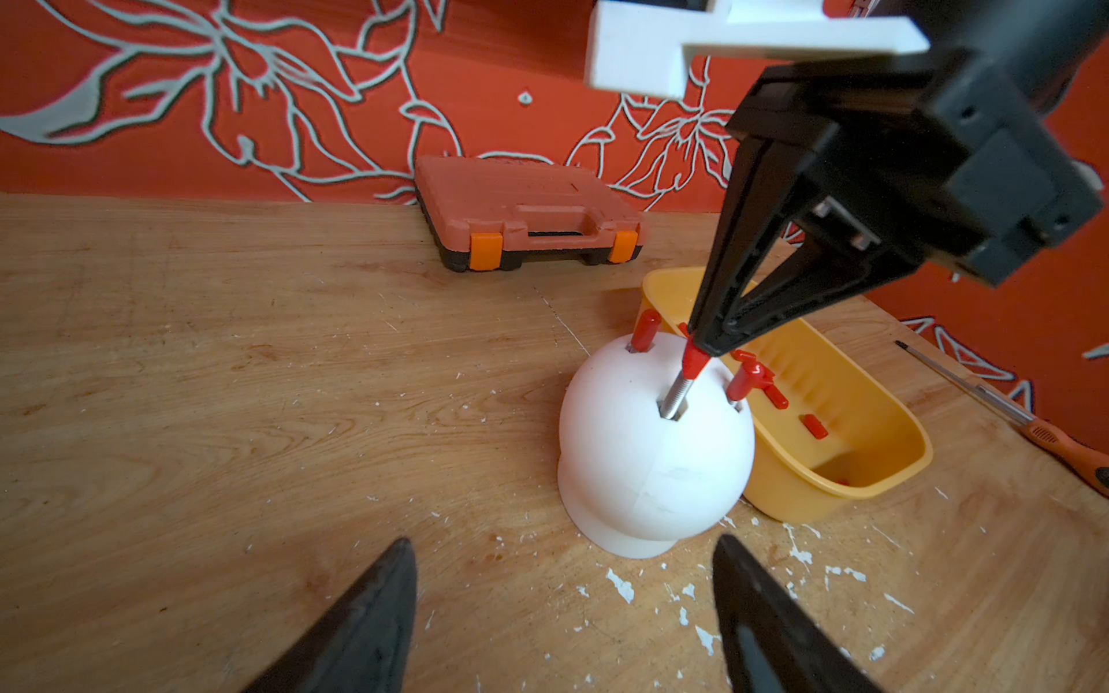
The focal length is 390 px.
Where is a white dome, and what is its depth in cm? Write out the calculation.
Location: (654, 456)
Opposite edges: (565, 395), (745, 490)
Span in the image = √((745 − 565)² + (490 − 395)²) = 204 px
Actual span ≈ 10.6 cm
Distance = focal length × actual span ÷ span in the image = 390 × 10.6 ÷ 204 = 20.3 cm
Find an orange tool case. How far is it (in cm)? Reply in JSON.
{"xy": [521, 210], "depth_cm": 44.5}
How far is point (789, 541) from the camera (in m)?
0.284
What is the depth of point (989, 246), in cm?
11.2
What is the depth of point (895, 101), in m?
0.107
